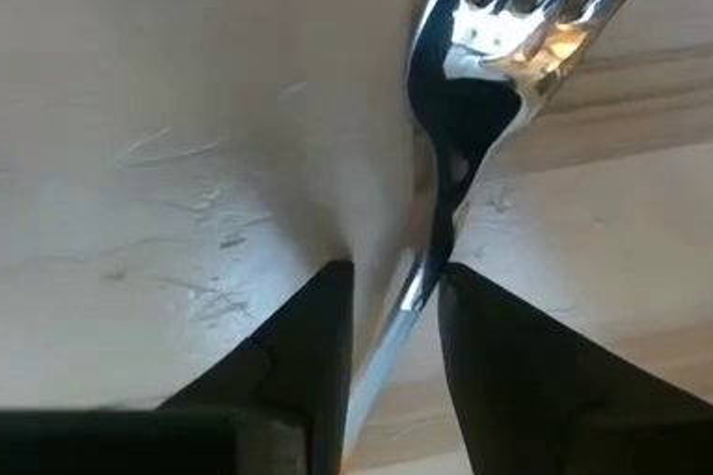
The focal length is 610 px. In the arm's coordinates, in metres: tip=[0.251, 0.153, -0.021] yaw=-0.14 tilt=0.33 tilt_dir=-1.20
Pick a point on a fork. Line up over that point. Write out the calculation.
Fork: pixel (499, 45)
Where the gripper would land: (396, 285)
Error right in the picture ≈ 0.011 m
Error up in the picture ≈ 0.046 m
Picture right, in the arm's axes = (cos(yaw), sin(yaw)) = (cos(-0.14), sin(-0.14)) = (0.990, -0.140)
Picture up, in the arm's axes = (-sin(yaw), cos(yaw)) = (0.140, 0.990)
Move = error right × picture right + error up × picture up = 0.011 × (0.990, -0.140) + 0.046 × (0.140, 0.990) = (0.017, 0.044) m
Goal = tip + move = (0.251, 0.153) + (0.017, 0.044) = (0.268, 0.197) m
Distance to move = √(0.017² + 0.044²) = 0.047 m
Lined up already (within 0.02 m)? 0.047 ≥ 0.02, so no
